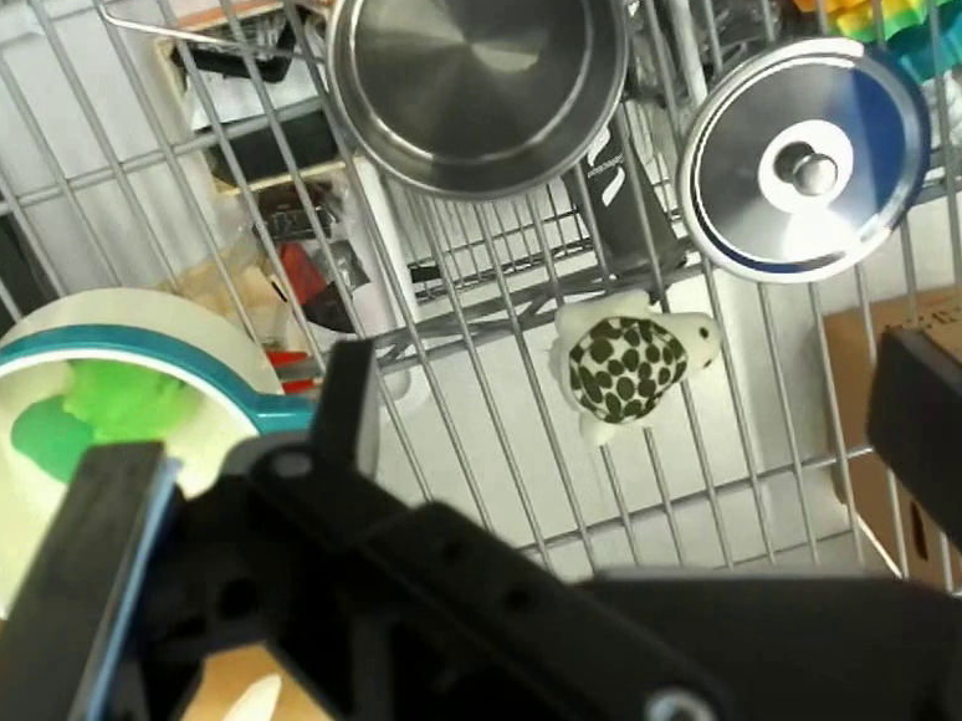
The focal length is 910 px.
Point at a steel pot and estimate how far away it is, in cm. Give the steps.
Position in the image: (477, 49)
Edges: (326, 50), (628, 50)
Size in pixels = 628 − 326 = 302 px
Physical size ≈ 10.3 cm
Depth = focal length × physical size / size in pixels = 910 × 10.3 / 302 = 31.0 cm
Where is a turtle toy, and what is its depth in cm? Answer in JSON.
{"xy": [627, 371], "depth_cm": 35.9}
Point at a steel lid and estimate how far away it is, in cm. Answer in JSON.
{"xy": [802, 162], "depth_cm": 35.1}
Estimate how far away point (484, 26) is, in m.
0.316
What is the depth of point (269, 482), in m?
0.111
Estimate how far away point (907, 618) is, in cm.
9.1
